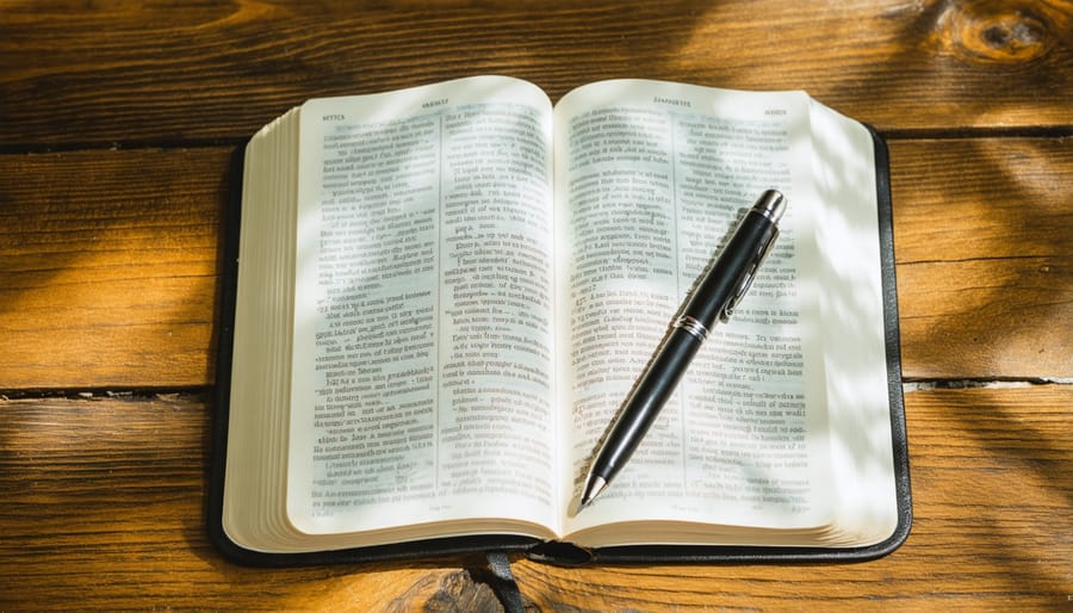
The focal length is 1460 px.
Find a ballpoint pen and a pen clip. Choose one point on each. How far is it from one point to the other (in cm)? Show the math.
Ballpoint pen: at (687, 338), depth ≈ 52.4 cm
Pen clip: at (748, 277), depth ≈ 53.9 cm
Gap across the image ≈ 3.3 cm
Depth gap = 53.9 - 52.4 = 1.5 cm
Total distance = √(gap across the image² + depth gap²) = √(3.3² + 1.5²) = 3.6 cm
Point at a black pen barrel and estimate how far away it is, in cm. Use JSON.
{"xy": [646, 401], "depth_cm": 51.7}
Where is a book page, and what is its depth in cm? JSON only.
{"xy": [423, 310], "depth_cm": 53.5}
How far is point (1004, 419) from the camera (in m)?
0.555
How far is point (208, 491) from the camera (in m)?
0.546
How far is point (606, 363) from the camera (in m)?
0.531
